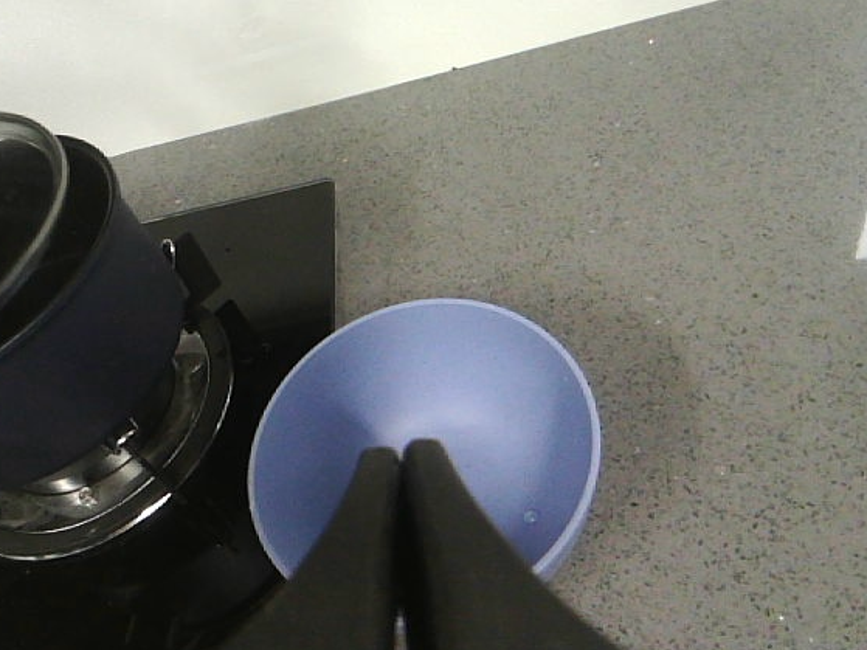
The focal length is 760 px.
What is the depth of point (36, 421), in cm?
32.9
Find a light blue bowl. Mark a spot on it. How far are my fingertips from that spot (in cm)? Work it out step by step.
Where the fingertips would meet: pixel (409, 500), depth ~ 11.7 cm
Light blue bowl: pixel (462, 373), depth ~ 39.6 cm
Forward = object depth - fingertip depth = 39.6 - 11.7 = 27.9 cm
Right of the fingertips ~ 3.0 cm
Down from the fingertips ~ 0.9 cm
Straight-line distance = sqrt(forward**2 + right**2 + down**2) = sqrt(27.9**2 + 3.0**2 + 0.9**2) = 28.1 cm
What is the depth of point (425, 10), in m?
0.582
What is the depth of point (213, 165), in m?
0.601
